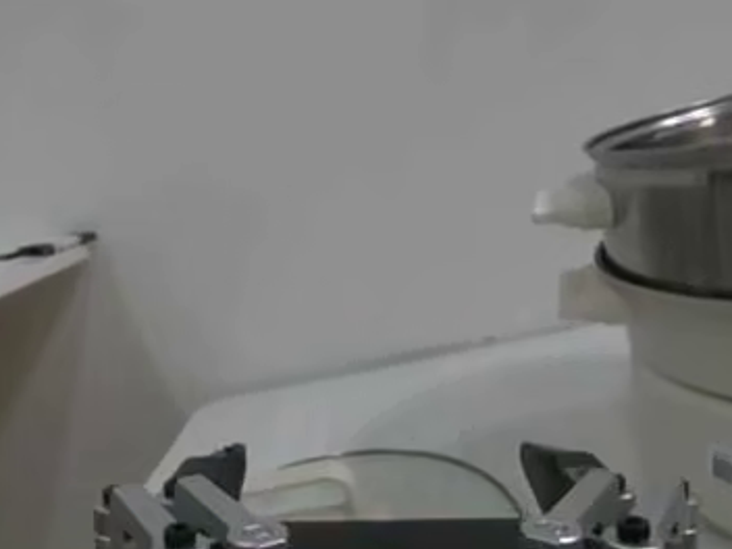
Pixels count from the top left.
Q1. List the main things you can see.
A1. Stacked cooker, glass lid, table, wall, shelf with a cable, gripper fingers

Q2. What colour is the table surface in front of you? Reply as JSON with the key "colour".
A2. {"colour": "white"}

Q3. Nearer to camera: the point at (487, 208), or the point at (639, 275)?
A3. The point at (639, 275).

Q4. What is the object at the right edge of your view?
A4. An electric cooking pot with a steamer

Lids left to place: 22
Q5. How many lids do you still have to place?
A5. 22 lids

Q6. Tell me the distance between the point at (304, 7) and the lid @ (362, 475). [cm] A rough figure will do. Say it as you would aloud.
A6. Forty-six centimetres.

